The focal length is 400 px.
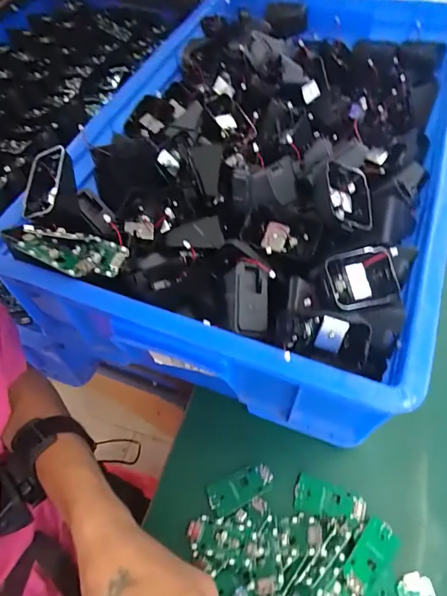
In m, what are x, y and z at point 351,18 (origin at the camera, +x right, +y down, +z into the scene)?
(0.198, -0.428, 0.661)

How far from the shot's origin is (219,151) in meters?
0.488

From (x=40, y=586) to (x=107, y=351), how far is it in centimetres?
24.9

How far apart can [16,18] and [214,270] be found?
85.6 centimetres

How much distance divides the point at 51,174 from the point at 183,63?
11.59 inches

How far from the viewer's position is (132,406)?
1098mm

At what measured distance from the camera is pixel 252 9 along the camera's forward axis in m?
0.691

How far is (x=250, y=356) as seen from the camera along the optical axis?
303 millimetres

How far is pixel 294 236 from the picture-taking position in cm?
37.8

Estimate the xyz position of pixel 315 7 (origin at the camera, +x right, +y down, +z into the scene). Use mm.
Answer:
(145, -451, 672)

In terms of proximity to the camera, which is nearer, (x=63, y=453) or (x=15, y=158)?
(x=63, y=453)

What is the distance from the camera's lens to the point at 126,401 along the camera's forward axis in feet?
3.601

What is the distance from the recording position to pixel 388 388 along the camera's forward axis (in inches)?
11.06

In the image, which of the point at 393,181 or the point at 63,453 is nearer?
the point at 63,453

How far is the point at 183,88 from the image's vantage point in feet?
1.821

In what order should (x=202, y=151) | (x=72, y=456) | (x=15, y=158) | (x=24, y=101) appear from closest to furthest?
(x=72, y=456) < (x=202, y=151) < (x=15, y=158) < (x=24, y=101)

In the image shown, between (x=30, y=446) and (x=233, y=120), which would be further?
(x=233, y=120)

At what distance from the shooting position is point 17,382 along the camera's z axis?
372 millimetres

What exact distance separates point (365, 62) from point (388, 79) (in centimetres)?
4.7

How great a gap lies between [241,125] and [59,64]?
490 millimetres

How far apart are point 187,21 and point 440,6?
0.370 metres

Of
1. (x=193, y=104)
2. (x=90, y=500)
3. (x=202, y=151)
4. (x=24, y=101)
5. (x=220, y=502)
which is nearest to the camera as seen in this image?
(x=90, y=500)

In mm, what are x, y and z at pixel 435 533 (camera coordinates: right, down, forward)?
(194, 216, 348)
